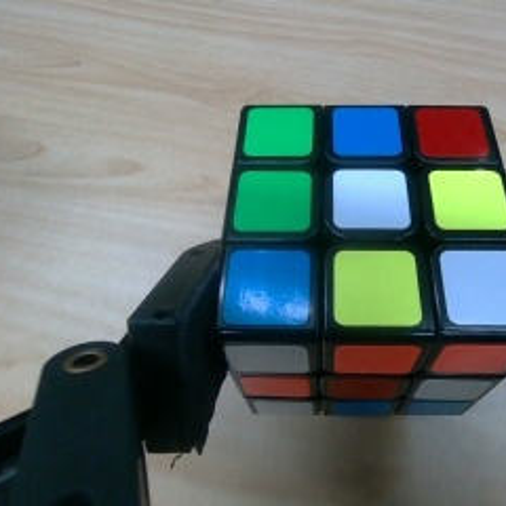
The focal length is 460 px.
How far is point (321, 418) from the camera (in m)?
0.148
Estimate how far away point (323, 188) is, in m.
0.085
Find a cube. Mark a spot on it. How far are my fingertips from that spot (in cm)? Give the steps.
Where the fingertips would meet: pixel (353, 279), depth ~ 11.2 cm
Cube: pixel (378, 319), depth ~ 7.3 cm
Ahead = object depth - fingertip depth = 7.3 - 11.2 = -3.9 cm
Right of the fingertips ~ 0.1 cm
Down from the fingertips ~ 0.4 cm
Straight-line distance = sqrt(ahead**2 + right**2 + down**2) = sqrt((-3.9)**2 + 0.1**2 + 0.4**2) = 3.9 cm
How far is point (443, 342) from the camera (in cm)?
7.2
